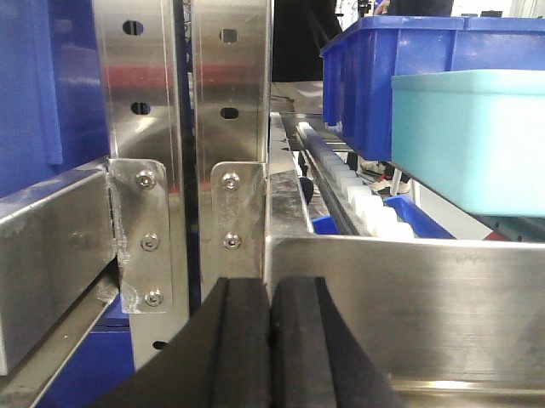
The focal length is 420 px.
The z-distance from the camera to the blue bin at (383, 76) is 0.497 m.
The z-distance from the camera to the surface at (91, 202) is 0.288 m.
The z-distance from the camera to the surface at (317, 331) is 0.088 m.
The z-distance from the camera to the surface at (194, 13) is 0.265 m.
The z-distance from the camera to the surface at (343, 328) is 0.092 m.
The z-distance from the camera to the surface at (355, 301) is 0.198 m.
